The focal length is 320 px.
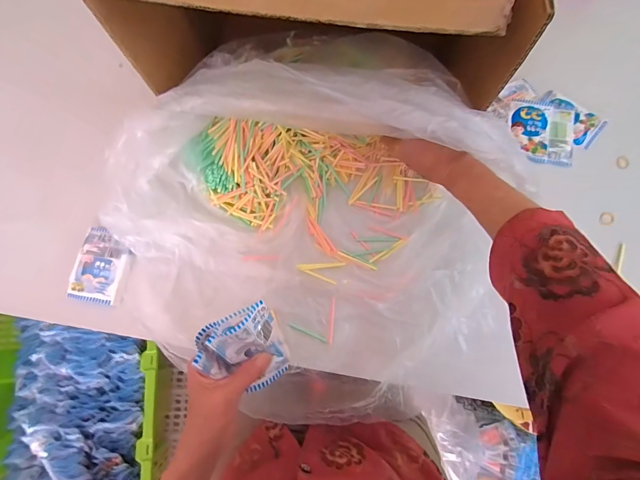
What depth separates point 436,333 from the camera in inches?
16.29

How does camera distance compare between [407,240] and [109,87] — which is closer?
[407,240]

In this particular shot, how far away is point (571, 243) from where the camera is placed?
0.275 metres

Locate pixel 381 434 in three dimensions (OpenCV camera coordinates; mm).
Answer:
(91, 288, 472)

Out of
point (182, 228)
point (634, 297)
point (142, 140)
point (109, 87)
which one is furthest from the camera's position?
point (109, 87)

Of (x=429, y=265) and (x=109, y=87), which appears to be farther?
(x=109, y=87)

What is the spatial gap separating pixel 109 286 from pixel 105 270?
0.077ft

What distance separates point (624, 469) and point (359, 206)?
14.86 inches

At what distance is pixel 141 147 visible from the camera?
41.3 centimetres

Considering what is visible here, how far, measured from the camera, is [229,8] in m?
0.315

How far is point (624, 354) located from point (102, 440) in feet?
2.505

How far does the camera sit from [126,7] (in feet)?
1.139

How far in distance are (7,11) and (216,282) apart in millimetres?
1248

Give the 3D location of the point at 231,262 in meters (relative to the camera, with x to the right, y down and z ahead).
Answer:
(-0.129, 0.033, 0.465)

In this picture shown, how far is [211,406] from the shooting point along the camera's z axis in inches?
12.05

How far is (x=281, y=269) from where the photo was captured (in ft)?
1.462

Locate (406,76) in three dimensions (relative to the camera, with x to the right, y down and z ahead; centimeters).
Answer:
(10.2, -19.2, 37.4)

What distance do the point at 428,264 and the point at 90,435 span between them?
0.664 m

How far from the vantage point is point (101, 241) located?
0.464 m

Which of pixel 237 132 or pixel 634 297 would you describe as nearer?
pixel 634 297

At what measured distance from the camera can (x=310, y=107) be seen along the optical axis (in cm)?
36.4

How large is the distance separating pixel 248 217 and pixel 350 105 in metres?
0.214

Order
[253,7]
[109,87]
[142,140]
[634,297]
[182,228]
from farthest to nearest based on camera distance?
[109,87] → [182,228] → [142,140] → [253,7] → [634,297]
